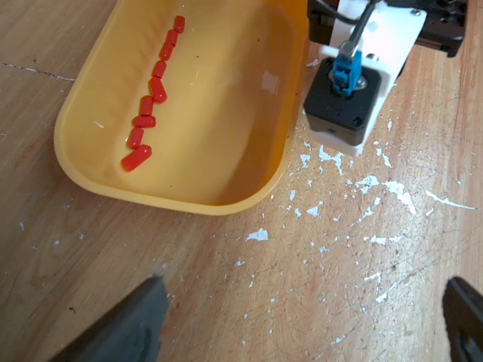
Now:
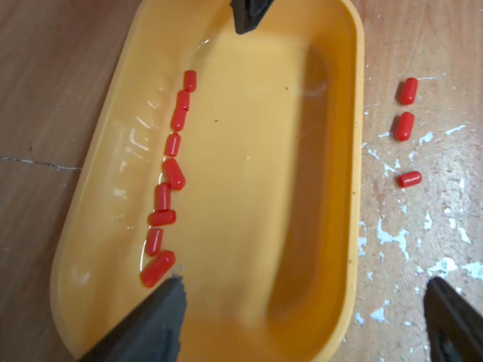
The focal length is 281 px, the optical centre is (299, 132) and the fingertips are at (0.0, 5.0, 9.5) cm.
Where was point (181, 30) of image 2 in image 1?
out of view
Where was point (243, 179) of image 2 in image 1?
[215, 101]
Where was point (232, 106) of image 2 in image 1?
[213, 47]
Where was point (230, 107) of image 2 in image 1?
[210, 48]
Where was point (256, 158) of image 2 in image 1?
[227, 87]
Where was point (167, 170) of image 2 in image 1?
[153, 87]
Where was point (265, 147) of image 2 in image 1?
[235, 81]
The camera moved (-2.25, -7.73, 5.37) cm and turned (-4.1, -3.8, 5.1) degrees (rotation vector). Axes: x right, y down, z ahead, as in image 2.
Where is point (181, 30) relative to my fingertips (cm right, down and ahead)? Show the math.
Match in image 1: out of view, so can't triangulate
Depth by eye ≈ 24.9 cm
Right of the camera ≈ -10.4 cm
Down from the camera ≈ -8.5 cm
Offset = (right, down, depth) - fingertips = (-10.4, -8.5, 24.9) - (0.0, 5.0, 9.5) = (-10.4, -13.5, 15.4) cm
Would closing now pinch that exact spot? no
